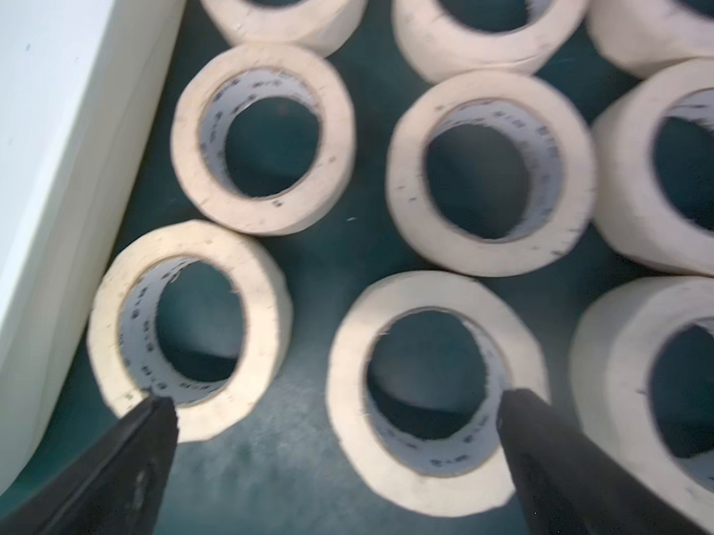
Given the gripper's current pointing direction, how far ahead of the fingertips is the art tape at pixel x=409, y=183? 14 centimetres
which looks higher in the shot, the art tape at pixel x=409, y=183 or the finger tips the art tape at pixel x=409, y=183
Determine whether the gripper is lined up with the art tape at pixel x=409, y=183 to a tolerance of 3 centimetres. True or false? false
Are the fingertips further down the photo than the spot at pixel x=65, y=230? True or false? true
